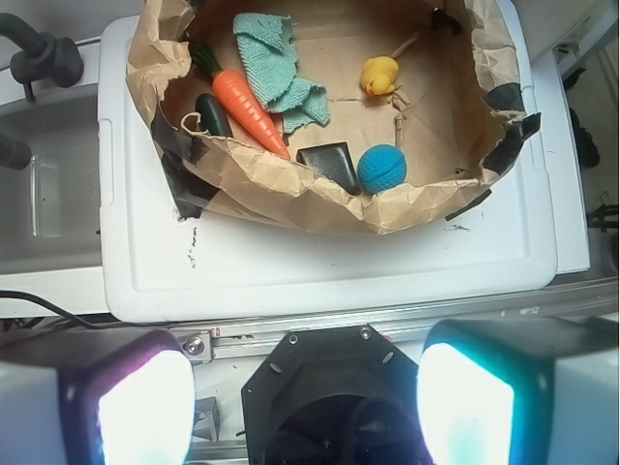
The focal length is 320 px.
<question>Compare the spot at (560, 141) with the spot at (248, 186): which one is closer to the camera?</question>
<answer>The spot at (248, 186)</answer>
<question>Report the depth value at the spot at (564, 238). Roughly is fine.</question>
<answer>28 cm</answer>
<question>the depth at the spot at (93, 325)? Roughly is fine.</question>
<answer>29 cm</answer>
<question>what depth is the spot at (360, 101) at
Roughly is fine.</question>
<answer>29 cm</answer>
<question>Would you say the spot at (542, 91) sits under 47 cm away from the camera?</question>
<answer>Yep</answer>
